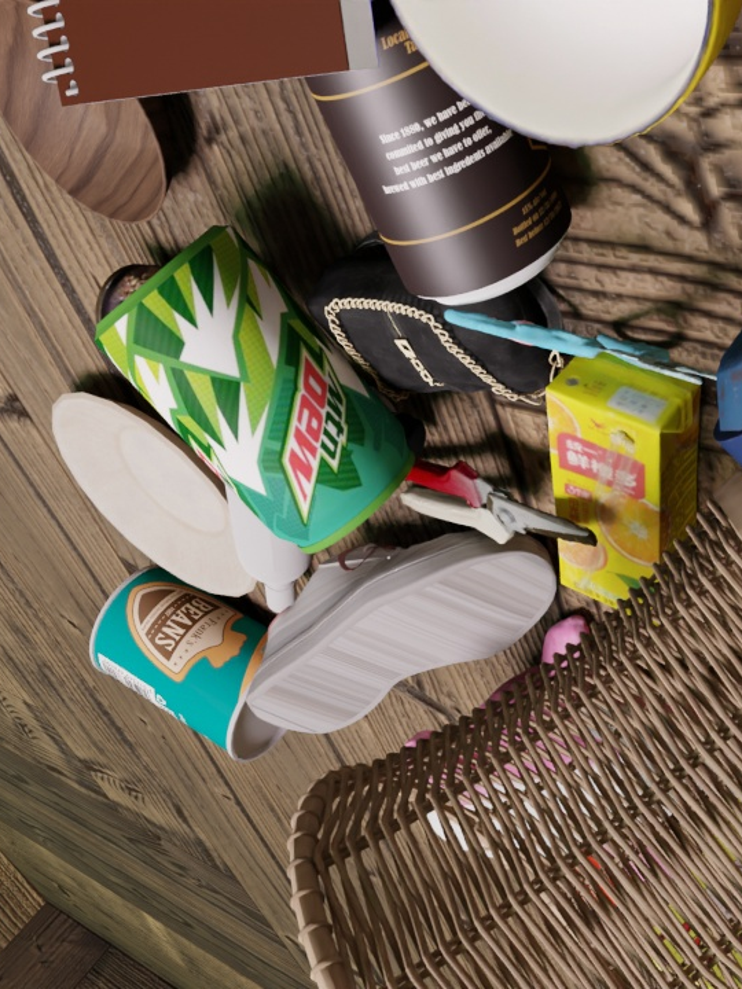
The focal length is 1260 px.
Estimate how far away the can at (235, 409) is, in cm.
59.8
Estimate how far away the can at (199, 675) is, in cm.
99.0
